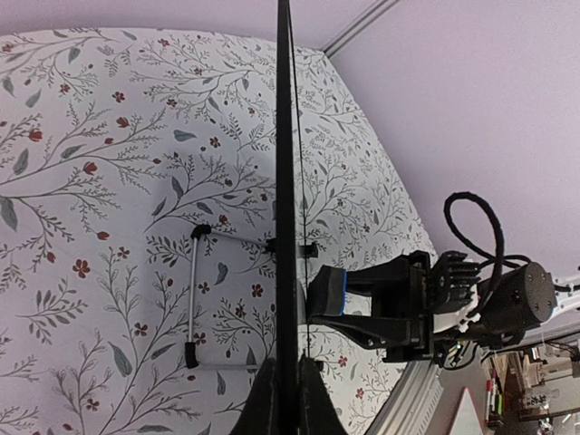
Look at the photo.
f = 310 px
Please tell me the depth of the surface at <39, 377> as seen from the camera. 17.4 cm.
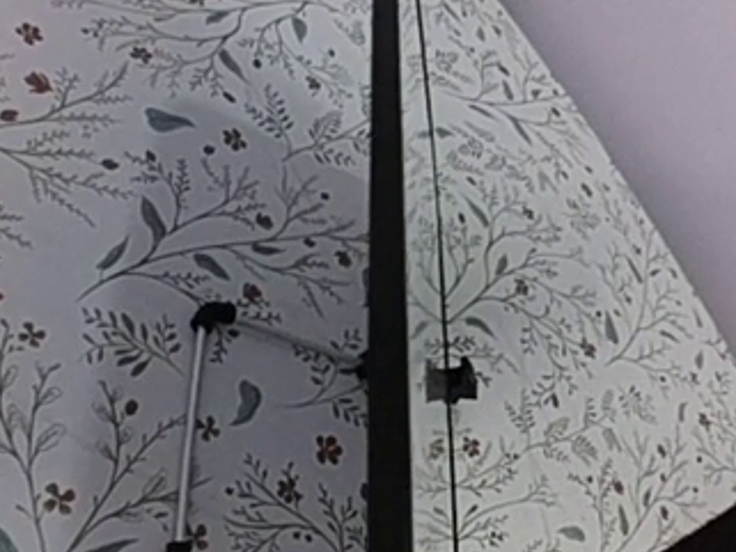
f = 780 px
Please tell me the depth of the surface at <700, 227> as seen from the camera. 81.6 cm.
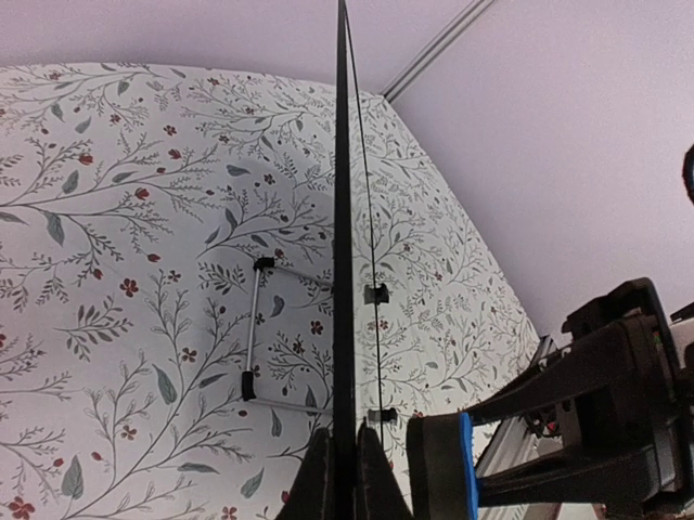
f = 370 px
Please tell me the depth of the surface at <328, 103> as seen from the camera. 66.8 cm.
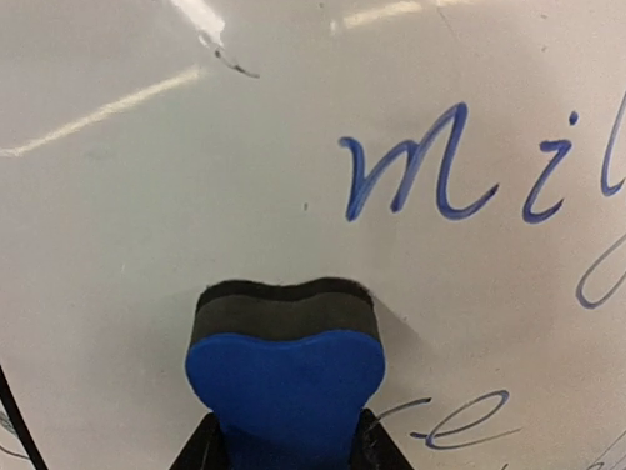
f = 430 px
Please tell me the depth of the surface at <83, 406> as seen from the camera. 10.9 cm.
